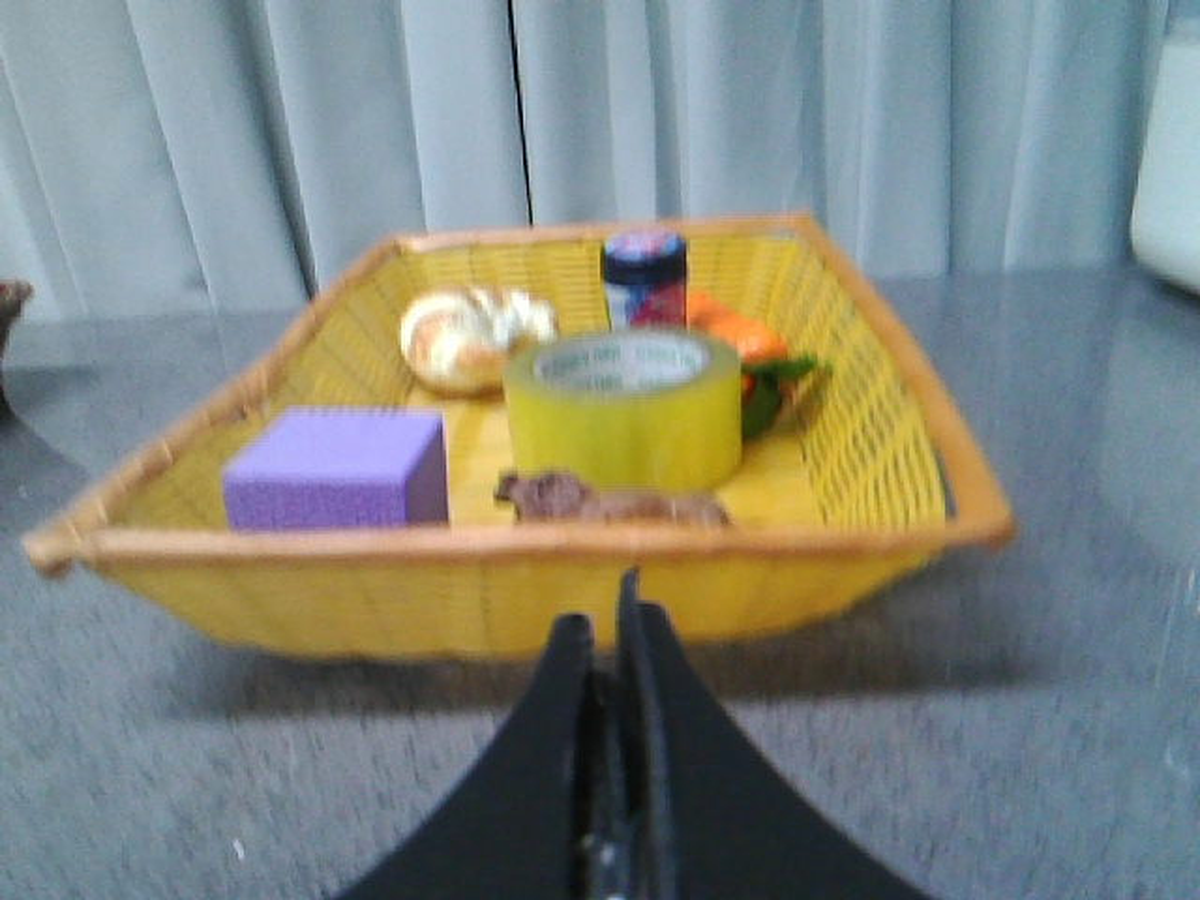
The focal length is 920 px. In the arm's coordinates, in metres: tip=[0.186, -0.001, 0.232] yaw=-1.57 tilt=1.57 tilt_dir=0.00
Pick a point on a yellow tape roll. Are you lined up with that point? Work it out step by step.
Yellow tape roll: at (634, 407)
Where the gripper would land if it went straight down: below the picture
Offset right in the picture: about 0.006 m
Offset up in the picture: about 0.260 m
Picture right, in the arm's axes = (cos(yaw), sin(yaw)) = (cos(-1.57), sin(-1.57)) = (0.001, -1.000)
Picture up, in the arm's axes = (-sin(yaw), cos(yaw)) = (1.000, 0.001)
Move = offset right * picture right + offset up * picture up = 0.006 * (0.001, -1.000) + 0.260 * (1.000, 0.001) = (0.260, -0.006) m
Goal = tip + move = (0.186, -0.001) + (0.260, -0.006) = (0.446, -0.007) m
Distance to move = sqrt(0.260^2 + (-0.006)^2) = 0.260 m
Lined up (within 0.02 m)? 0.260 >= 0.02, so no
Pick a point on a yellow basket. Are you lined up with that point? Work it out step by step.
Yellow basket: at (839, 505)
Where the gripper would land if it went straight down: below the picture
Offset right in the picture: about 0.083 m
Offset up in the picture: about 0.234 m
Picture right, in the arm's axes = (cos(yaw), sin(yaw)) = (cos(-1.57), sin(-1.57)) = (0.001, -1.000)
Picture up, in the arm's axes = (-sin(yaw), cos(yaw)) = (1.000, 0.001)
Move = offset right * picture right + offset up * picture up = 0.083 * (0.001, -1.000) + 0.234 * (1.000, 0.001) = (0.234, -0.083) m
Goal = tip + move = (0.186, -0.001) + (0.234, -0.083) = (0.420, -0.084) m
Distance to move = sqrt(0.234^2 + (-0.083)^2) = 0.248 m
Lined up (within 0.02 m)? 0.248 >= 0.02, so no
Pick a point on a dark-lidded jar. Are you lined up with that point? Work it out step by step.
Dark-lidded jar: at (644, 267)
Where the gripper would land if it went straight down: below the picture
Offset right in the picture: about 0.019 m
Offset up in the picture: about 0.391 m
Picture right, in the arm's axes = (cos(yaw), sin(yaw)) = (cos(-1.57), sin(-1.57)) = (0.001, -1.000)
Picture up, in the arm's axes = (-sin(yaw), cos(yaw)) = (1.000, 0.001)
Move = offset right * picture right + offset up * picture up = 0.019 * (0.001, -1.000) + 0.391 * (1.000, 0.001) = (0.391, -0.019) m
Goal = tip + move = (0.186, -0.001) + (0.391, -0.019) = (0.577, -0.020) m
Distance to move = sqrt(0.391^2 + (-0.019)^2) = 0.391 m
Lined up (within 0.02 m)? 0.391 >= 0.02, so no
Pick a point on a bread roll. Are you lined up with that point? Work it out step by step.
Bread roll: at (460, 332)
Where the gripper would land if it went straight down: below the picture
Offset right in the picture: about -0.086 m
Offset up in the picture: about 0.403 m
Picture right, in the arm's axes = (cos(yaw), sin(yaw)) = (cos(-1.57), sin(-1.57)) = (0.001, -1.000)
Picture up, in the arm's axes = (-sin(yaw), cos(yaw)) = (1.000, 0.001)
Move = offset right * picture right + offset up * picture up = -0.086 * (0.001, -1.000) + 0.403 * (1.000, 0.001) = (0.403, 0.086) m
Goal = tip + move = (0.186, -0.001) + (0.403, 0.086) = (0.589, 0.085) m
Distance to move = sqrt(0.403^2 + 0.086^2) = 0.412 m
Lined up (within 0.02 m)? 0.412 >= 0.02, so no
